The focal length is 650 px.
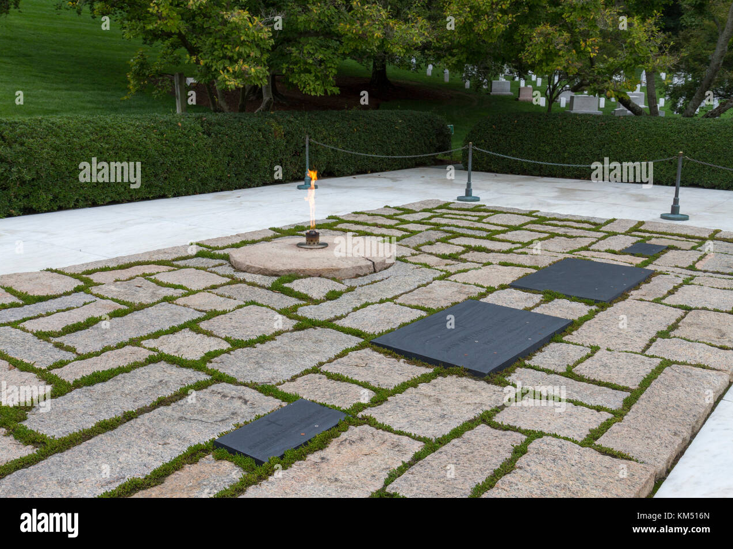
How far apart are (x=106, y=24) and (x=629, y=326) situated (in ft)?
42.7

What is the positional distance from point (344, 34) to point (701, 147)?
24.4 feet

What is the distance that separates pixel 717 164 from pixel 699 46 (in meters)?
6.95

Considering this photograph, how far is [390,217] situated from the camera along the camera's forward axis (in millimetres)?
9470

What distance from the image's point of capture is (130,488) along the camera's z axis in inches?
113

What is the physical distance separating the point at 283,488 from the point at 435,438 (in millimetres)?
868

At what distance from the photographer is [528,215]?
978 centimetres

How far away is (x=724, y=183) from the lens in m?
12.8

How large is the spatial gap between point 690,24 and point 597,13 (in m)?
10.7

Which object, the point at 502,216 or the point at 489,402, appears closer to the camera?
the point at 489,402

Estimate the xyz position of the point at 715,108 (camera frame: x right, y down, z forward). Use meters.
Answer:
(8.14, -3.87, 15.17)

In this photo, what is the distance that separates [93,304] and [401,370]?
109 inches

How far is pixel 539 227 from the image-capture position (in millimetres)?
8974

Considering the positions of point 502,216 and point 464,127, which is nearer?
point 502,216

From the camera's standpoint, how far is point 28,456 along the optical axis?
10.2 ft

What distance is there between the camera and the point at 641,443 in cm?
328

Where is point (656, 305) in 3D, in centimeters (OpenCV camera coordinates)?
(246, 27, 550)

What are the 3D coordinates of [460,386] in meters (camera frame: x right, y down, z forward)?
(0.57, 0.69, 3.97)

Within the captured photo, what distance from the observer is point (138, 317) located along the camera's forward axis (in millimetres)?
5082

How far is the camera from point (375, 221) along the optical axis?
9047 millimetres
